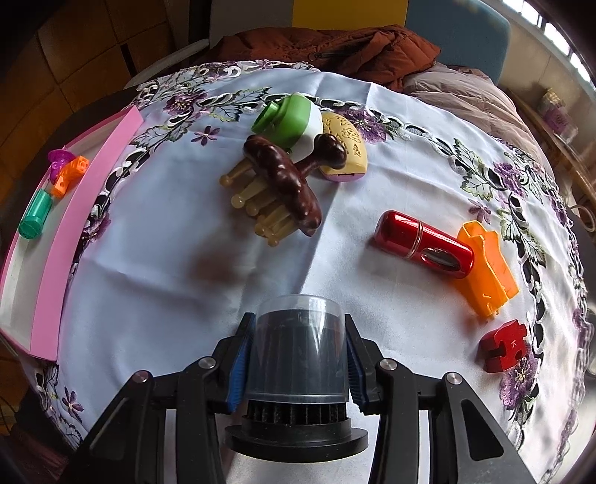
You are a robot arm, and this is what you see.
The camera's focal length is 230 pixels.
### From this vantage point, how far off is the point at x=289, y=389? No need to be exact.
7 cm

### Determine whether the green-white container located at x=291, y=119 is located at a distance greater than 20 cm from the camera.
no

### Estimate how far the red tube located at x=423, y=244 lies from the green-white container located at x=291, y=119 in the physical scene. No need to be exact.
11 cm

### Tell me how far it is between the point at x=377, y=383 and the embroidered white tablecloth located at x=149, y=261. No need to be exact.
15 cm

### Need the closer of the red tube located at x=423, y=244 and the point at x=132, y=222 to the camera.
the red tube located at x=423, y=244

